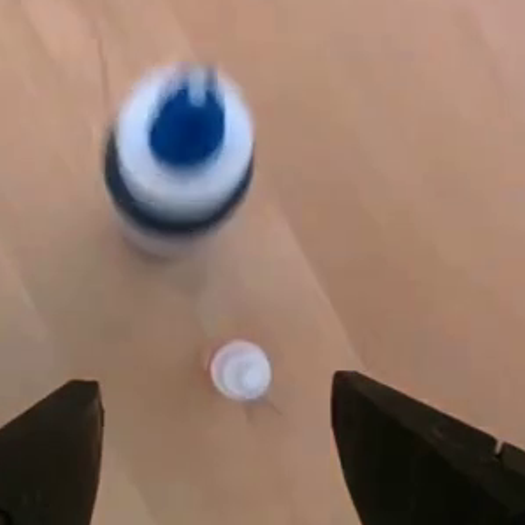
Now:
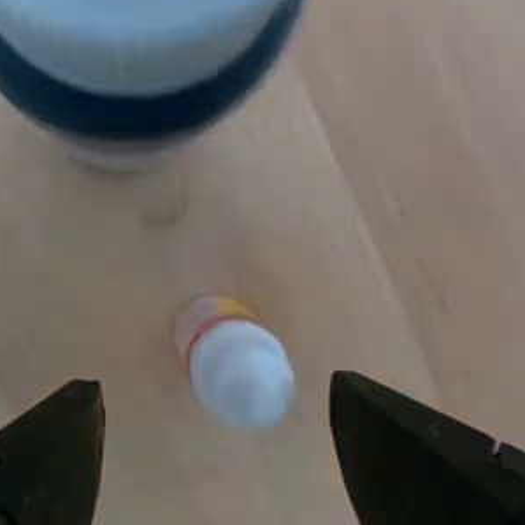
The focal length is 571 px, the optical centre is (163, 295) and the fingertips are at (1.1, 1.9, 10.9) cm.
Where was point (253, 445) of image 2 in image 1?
[262, 444]
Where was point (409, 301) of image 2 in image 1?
[357, 338]
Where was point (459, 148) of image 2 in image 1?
[381, 236]
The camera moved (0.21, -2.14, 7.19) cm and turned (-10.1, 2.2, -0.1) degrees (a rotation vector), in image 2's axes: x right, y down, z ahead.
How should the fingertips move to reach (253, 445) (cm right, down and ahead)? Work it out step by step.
In image 1: (262, 444)
Lens distortion: small
Without the rotation = (262, 444) rotated by (10.1, -2.2, 0.1) degrees = (237, 340)
Parallax in y = 340 - 445 = -105 px
Pixels from centre = 340 - 295 = 45 px
Depth = (focal length * move down - pixels from centre * move ahead) / parallax = (571 * (-2.14) - 45 * 7.19) / (-105) = (-1221.94 - 323.55) / (-105) = -1545.49 / (-105) = 14.7 cm
Right of the camera = (x - centre x) * depth / focal length = (253 - 163) * 14.7 / 571 = 2.3 cm
Down from the camera = (y - centre y) * depth / focal length = (445 - 295) * 14.7 / 571 = 3.9 cm
Offset = (right, down, depth) - fingertips = (2.3, 3.9, 14.7) - (1.1, 1.9, 10.9) = (1.2, 2.0, 3.8) cm
Between the fingers? no
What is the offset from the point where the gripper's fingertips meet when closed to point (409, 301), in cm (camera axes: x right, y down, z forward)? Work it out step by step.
In image 1: (357, 338)
Lens distortion: small
Without the rotation = (357, 338) rotated by (10.1, -2.2, 0.1) degrees = (333, 237)
Parallax in x = 333 - 409 = -76 px
Pixels from centre = 333 - 163 = 170 px
Depth = (focal length * move right - pixels from centre * move ahead) / parallax = (571 * 0.21 - 170 * 7.19) / (-76) = (119.91 - 1222.3) / (-76) = -1102.39 / (-76) = 14.5 cm
Right of the camera = (x - centre x) * depth / focal length = (409 - 163) * 14.5 / 571 = 6.2 cm
Down from the camera = (y - centre y) * depth / focal length = (301 - 295) * 14.5 / 571 = 0.2 cm
Offset = (right, down, depth) - fingertips = (6.2, 0.2, 14.5) - (1.1, 1.9, 10.9) = (5.1, -1.7, 3.6) cm
Between the fingers? no
